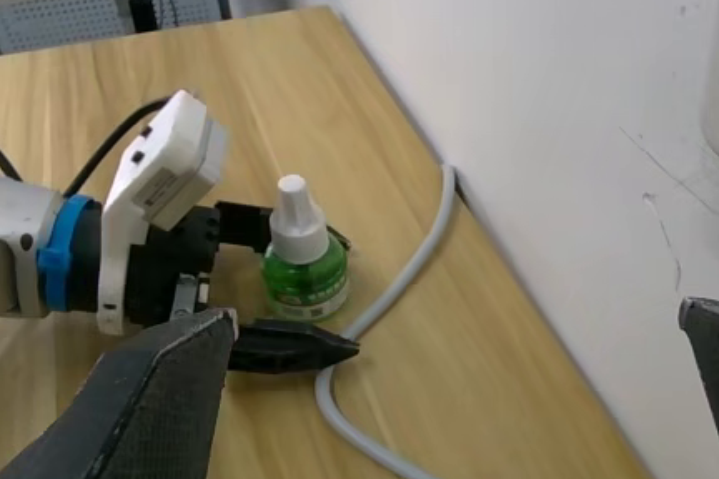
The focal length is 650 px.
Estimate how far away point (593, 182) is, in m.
0.292
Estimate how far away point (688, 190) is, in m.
0.228
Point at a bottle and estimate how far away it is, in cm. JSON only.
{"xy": [303, 266], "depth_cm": 33.5}
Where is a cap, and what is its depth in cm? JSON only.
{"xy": [297, 223], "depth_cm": 32.6}
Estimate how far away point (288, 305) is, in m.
0.343
